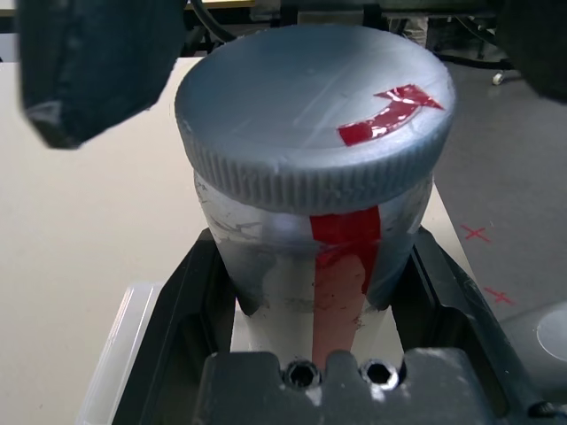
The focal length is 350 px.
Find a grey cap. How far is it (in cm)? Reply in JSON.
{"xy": [286, 126], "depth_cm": 6.5}
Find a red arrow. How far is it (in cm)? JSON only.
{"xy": [406, 97], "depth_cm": 6.8}
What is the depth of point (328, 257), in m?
0.076
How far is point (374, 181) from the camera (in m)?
0.062
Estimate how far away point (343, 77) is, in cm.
7.4
